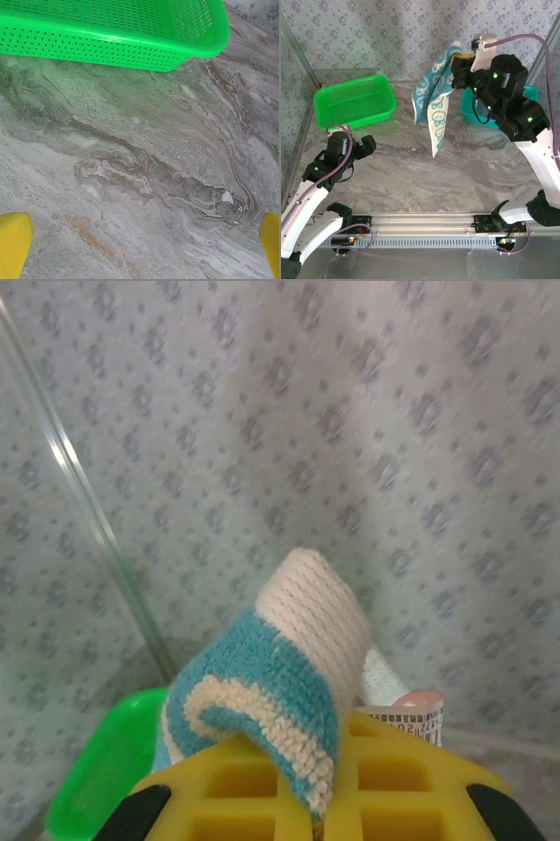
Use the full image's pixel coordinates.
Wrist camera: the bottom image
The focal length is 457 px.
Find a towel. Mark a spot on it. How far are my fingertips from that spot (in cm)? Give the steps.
Where the fingertips would meet: at (316, 733), depth ≈ 9.3 cm
Towel: at (287, 678), depth ≈ 6.7 cm
Forward = object depth - fingertip depth = 6.7 - 9.3 = -2.6 cm
Right of the fingertips ≈ -0.5 cm
Down from the fingertips ≈ -1.8 cm
Distance = √(forward² + right² + down²) = √((-2.6)² + (-0.5)² + (-1.8)²) = 3.2 cm
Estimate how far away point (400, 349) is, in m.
0.479
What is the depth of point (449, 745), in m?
0.692
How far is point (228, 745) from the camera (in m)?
0.075
